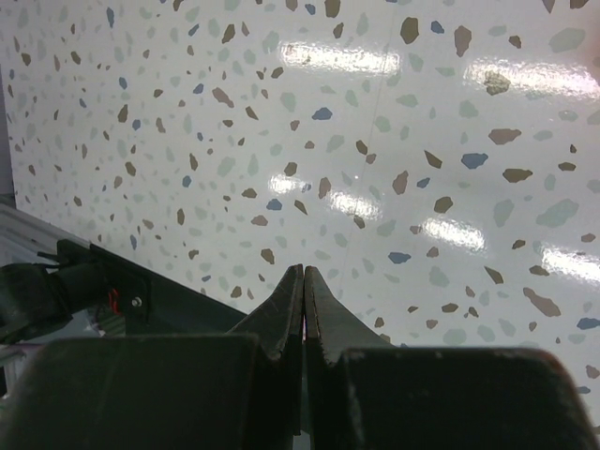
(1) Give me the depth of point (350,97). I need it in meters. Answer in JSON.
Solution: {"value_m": 0.317}
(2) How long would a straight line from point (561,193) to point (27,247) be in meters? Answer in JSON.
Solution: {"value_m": 0.757}
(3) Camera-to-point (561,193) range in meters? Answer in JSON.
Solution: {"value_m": 0.263}
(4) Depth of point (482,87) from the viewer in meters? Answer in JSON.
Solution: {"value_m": 0.271}
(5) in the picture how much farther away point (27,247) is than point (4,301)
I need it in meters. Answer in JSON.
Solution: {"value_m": 0.220}
